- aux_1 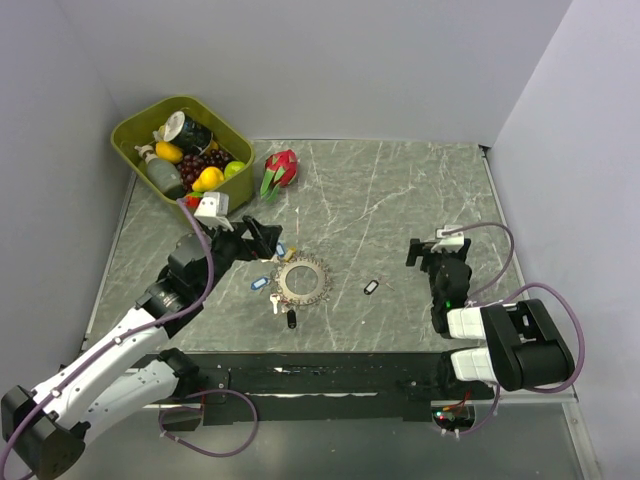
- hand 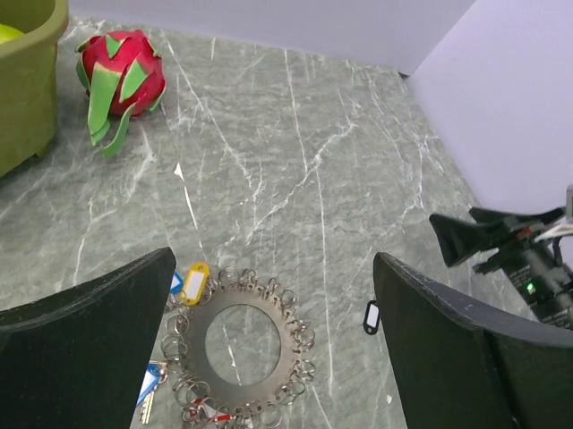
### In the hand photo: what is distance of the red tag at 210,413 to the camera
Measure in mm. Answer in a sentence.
It's about 333mm away.

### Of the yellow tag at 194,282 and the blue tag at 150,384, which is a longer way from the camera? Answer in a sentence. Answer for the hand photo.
I'd go with the yellow tag.

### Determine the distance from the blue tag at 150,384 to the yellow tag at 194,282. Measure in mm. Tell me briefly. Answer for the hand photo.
106mm or so.

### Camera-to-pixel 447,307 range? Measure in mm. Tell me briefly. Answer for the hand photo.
Somewhere near 87mm.

